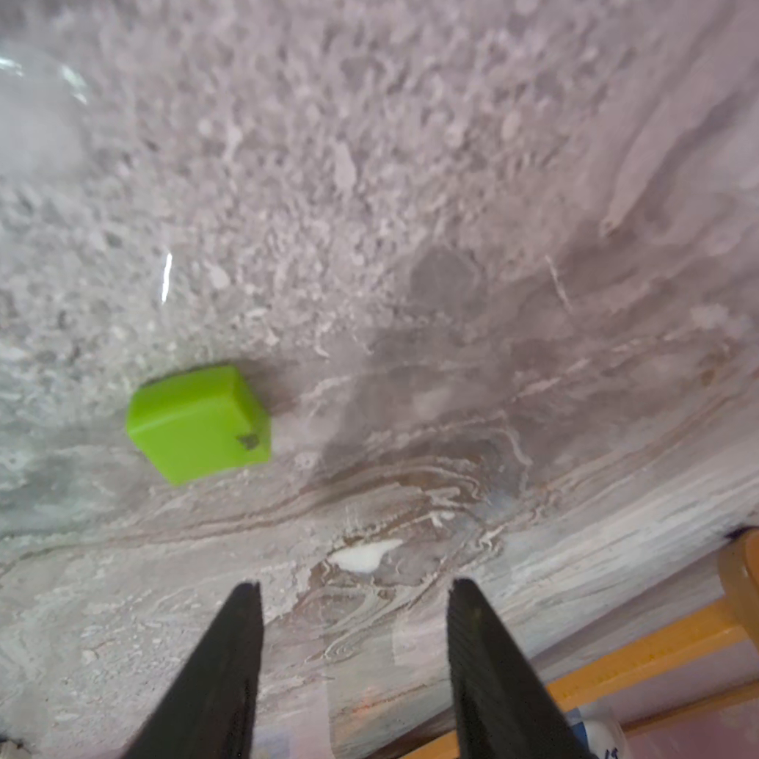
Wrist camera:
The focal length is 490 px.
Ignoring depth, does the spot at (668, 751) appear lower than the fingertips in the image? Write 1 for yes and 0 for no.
1
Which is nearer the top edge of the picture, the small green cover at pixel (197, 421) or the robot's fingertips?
the small green cover at pixel (197, 421)
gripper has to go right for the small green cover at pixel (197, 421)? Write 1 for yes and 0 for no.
0
